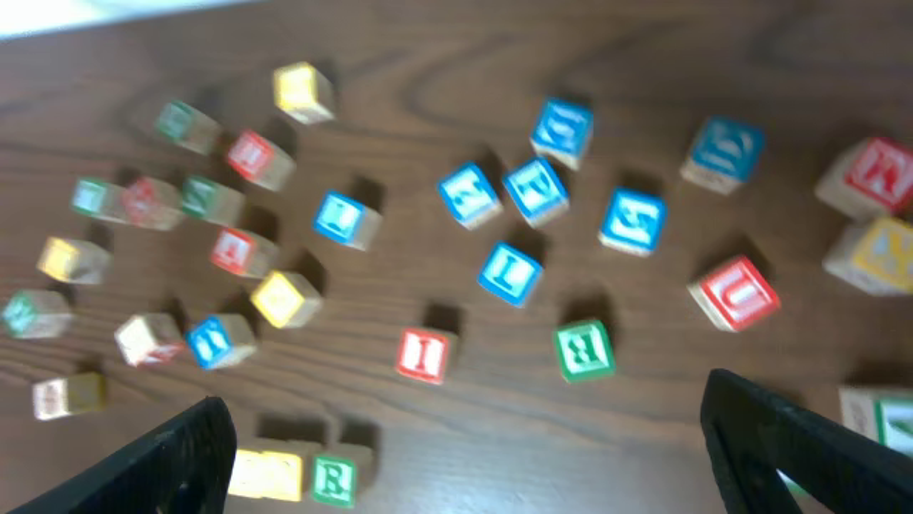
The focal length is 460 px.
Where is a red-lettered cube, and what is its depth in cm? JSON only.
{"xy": [736, 299], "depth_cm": 25.7}
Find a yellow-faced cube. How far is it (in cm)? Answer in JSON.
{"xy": [287, 299], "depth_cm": 32.9}
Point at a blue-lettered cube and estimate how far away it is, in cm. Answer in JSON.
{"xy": [635, 214], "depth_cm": 27.6}
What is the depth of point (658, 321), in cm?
29.4
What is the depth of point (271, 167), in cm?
35.7
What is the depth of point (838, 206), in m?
0.273
